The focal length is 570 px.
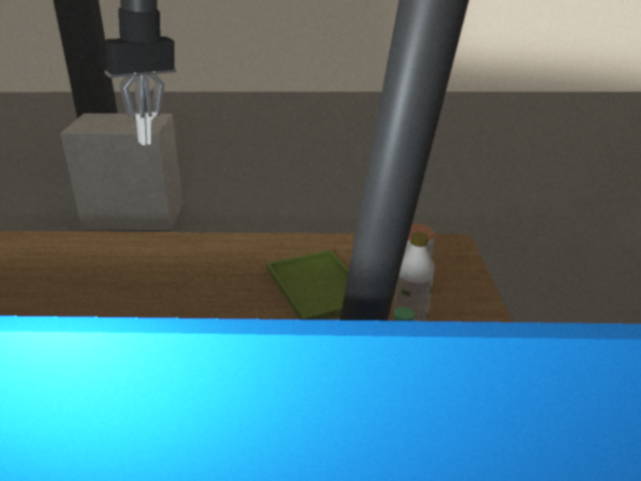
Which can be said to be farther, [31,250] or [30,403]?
[31,250]

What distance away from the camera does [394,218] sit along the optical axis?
22.36 inches

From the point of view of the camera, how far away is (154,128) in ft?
9.176

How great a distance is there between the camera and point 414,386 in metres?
0.486

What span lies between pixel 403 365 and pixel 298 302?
26.37 inches

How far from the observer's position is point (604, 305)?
2475 mm

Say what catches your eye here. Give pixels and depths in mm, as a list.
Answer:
- bottle [416, 278]: 999 mm
- tray [312, 283]: 1191 mm

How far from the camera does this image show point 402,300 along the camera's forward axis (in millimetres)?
1034

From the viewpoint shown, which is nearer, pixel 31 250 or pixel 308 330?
pixel 308 330

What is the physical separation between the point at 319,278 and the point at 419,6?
2.643 ft

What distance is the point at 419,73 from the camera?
48.2cm

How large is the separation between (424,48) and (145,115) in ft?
2.148

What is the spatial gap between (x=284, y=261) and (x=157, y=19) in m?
0.559

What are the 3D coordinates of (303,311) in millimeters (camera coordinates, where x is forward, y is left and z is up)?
(1107, 33, -139)

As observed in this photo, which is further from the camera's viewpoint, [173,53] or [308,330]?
[173,53]

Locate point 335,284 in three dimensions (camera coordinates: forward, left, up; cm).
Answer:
(118.9, -3.1, -9.3)

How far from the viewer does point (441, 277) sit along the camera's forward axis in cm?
122.6

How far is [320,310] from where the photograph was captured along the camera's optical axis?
3.645 ft
